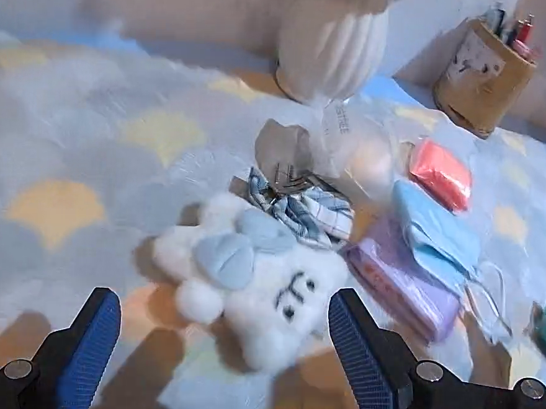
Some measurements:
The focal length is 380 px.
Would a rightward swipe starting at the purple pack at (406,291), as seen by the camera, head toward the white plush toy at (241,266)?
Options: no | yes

no

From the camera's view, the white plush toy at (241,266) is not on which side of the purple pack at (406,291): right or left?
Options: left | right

right

